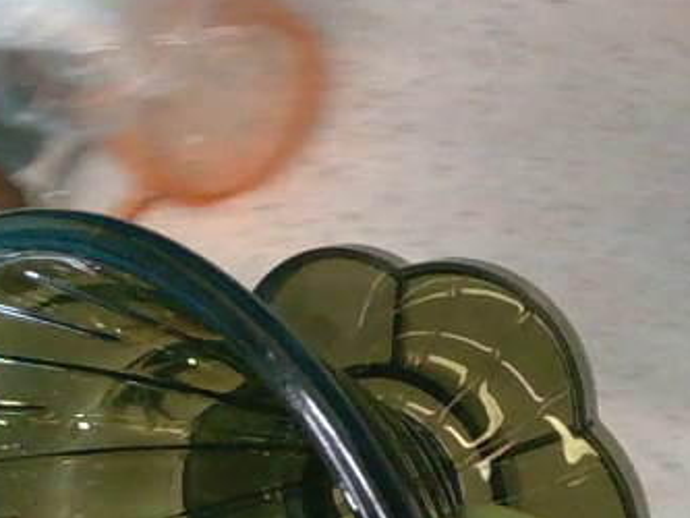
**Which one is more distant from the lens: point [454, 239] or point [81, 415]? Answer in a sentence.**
I think point [454, 239].

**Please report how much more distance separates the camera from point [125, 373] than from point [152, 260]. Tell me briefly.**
5.5 cm more distance.

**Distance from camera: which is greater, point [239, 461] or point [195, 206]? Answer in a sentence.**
Point [195, 206] is deeper.

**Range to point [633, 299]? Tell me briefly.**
Somewhere near 28.2 cm.

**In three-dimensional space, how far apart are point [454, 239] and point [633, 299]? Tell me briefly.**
Around 7.3 cm, point to point.

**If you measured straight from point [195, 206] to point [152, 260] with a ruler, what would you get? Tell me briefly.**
Straight line: 29.6 cm.

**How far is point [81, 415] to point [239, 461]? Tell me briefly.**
Approximately 2.8 cm.

